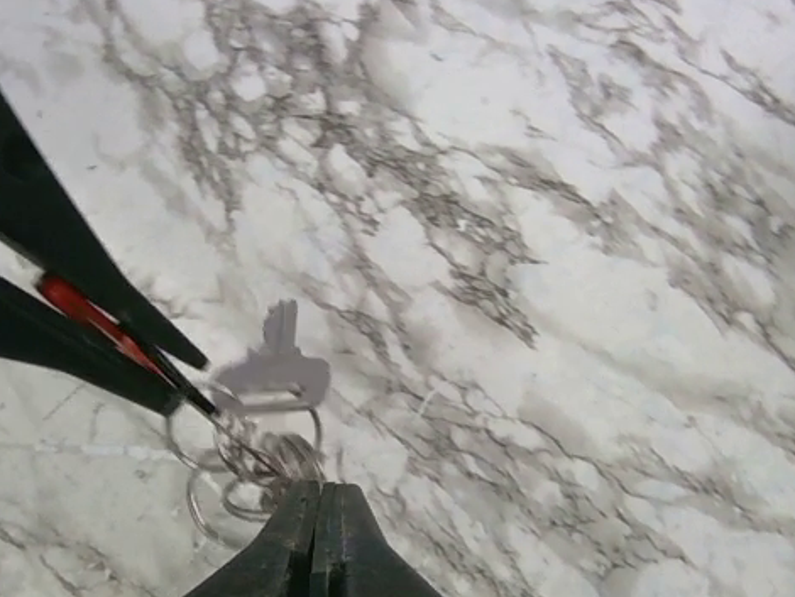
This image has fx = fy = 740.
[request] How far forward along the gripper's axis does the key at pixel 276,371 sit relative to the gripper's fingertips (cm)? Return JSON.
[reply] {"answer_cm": 21.7}
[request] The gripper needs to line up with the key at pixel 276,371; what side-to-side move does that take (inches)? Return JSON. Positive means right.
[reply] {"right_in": -1.6}
